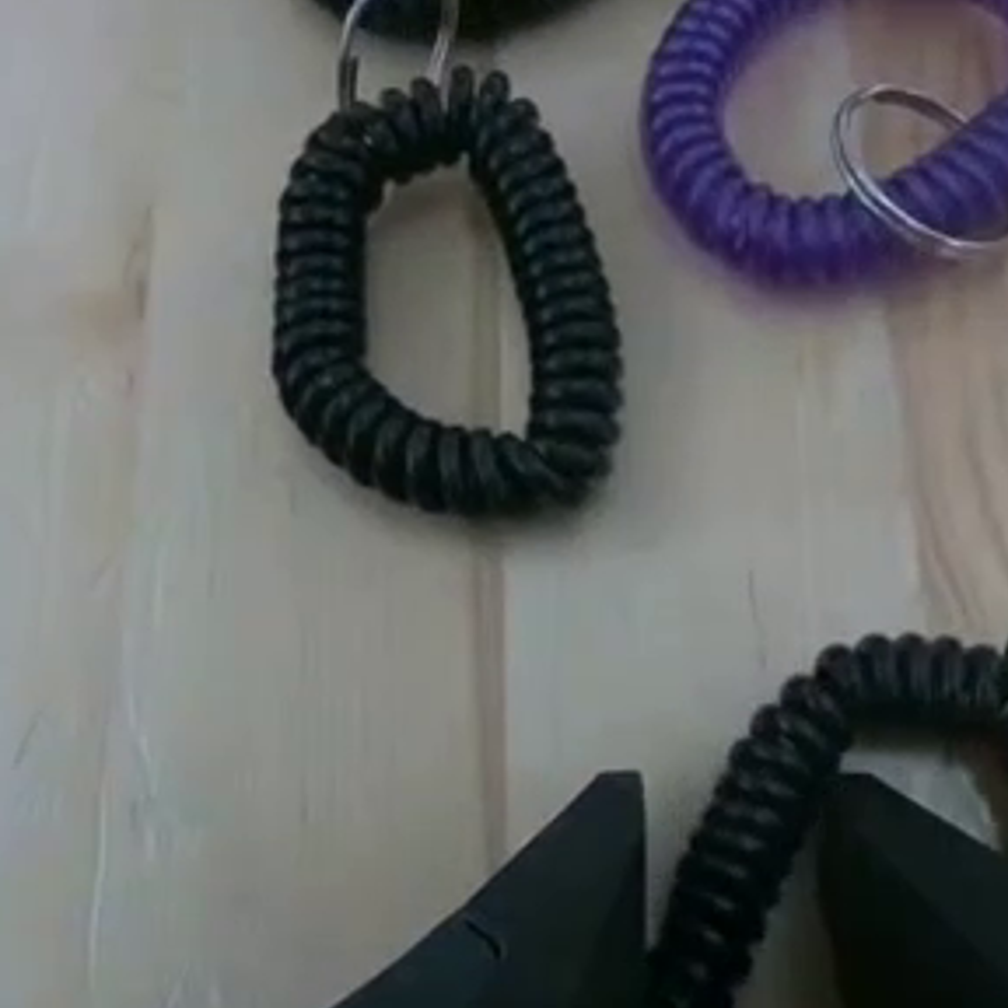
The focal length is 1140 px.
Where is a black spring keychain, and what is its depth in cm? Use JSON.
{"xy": [460, 470], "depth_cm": 9.7}
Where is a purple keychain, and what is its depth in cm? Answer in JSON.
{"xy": [803, 243], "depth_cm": 10.2}
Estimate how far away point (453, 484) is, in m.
0.10
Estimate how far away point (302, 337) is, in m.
0.10
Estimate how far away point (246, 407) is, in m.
0.11
